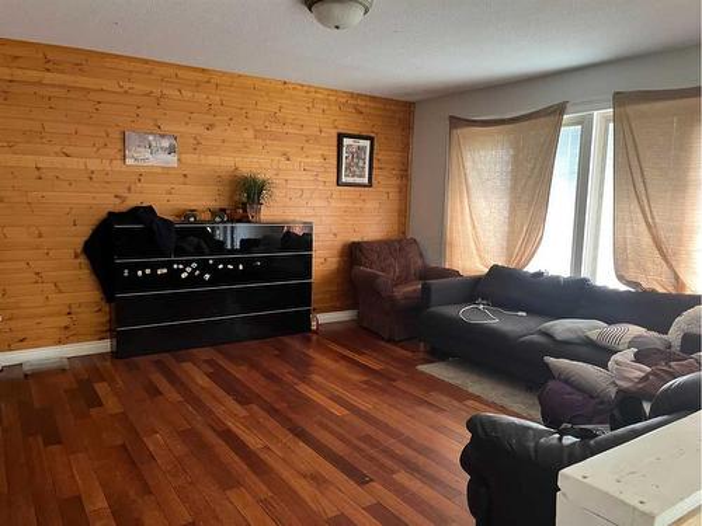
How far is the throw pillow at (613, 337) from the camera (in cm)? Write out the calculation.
Edge pixels: (592, 341), (646, 329)
Real span ≈ 34.8 cm
Apparent span = √((646 − 592)² + (341 − 329)²) = 55 px
Focal length ≈ 510 px
Depth = focal length × real span ÷ apparent span = 510 × 34.8 ÷ 55 = 322.7 cm
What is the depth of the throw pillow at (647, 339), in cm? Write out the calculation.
Edge pixels: (628, 342), (670, 343)
Real span ≈ 25.1 cm
Apparent span = √((670 − 628)² + (343 − 342)²) = 42 px
Depth = focal length × real span ÷ apparent span = 510 × 25.1 ÷ 42 = 304.8 cm
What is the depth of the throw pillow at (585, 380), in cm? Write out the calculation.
Edge pixels: (545, 363), (617, 388)
Real span ≈ 39.1 cm
Apparent span = √((617 − 545)² + (388 − 363)²) = 76 px
Depth = focal length × real span ÷ apparent span = 510 × 39.1 ÷ 76 = 262.4 cm
